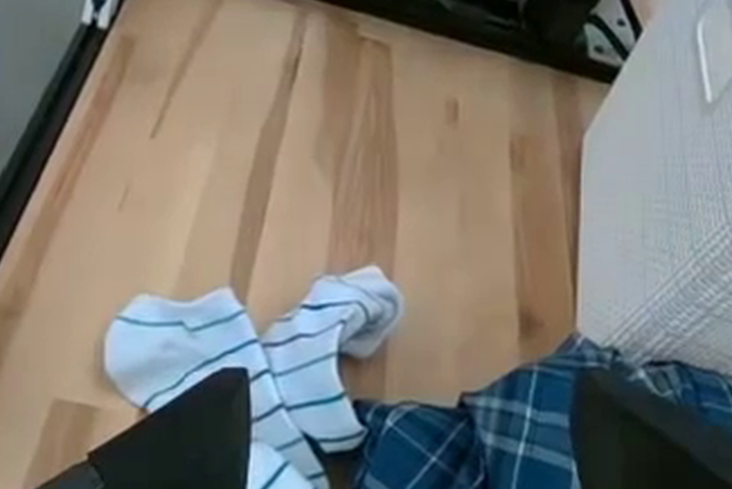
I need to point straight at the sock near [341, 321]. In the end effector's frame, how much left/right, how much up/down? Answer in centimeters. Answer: left by 0.9 / down by 9.8
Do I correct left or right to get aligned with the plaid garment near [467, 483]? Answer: right
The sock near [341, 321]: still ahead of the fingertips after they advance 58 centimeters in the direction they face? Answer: No.
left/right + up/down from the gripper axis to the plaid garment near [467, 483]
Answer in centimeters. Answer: right by 4.8 / down by 14.9
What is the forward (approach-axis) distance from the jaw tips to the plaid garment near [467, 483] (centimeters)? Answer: 18.3
